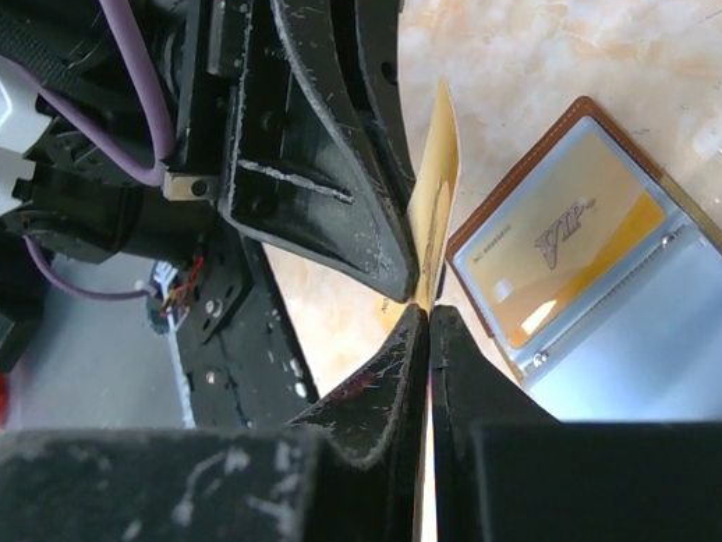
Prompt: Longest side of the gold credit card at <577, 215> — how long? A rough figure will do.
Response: 9 centimetres

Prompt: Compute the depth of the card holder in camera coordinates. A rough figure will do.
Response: 22 centimetres

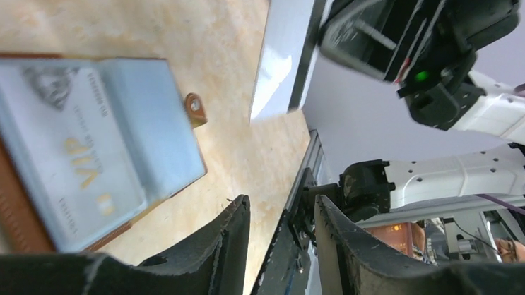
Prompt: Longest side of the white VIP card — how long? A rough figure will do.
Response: 9 centimetres

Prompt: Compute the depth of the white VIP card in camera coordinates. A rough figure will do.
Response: 15 centimetres

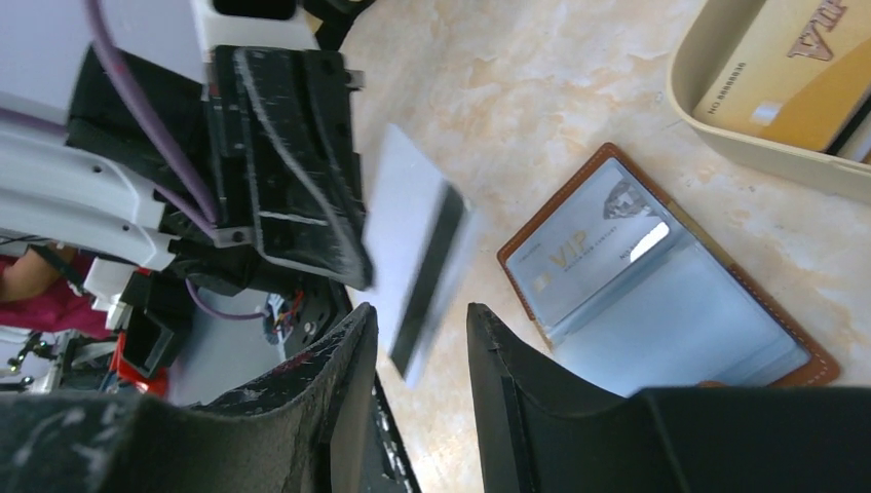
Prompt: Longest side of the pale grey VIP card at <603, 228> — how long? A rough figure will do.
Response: 9 centimetres

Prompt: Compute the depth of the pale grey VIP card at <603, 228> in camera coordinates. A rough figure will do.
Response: 25 centimetres

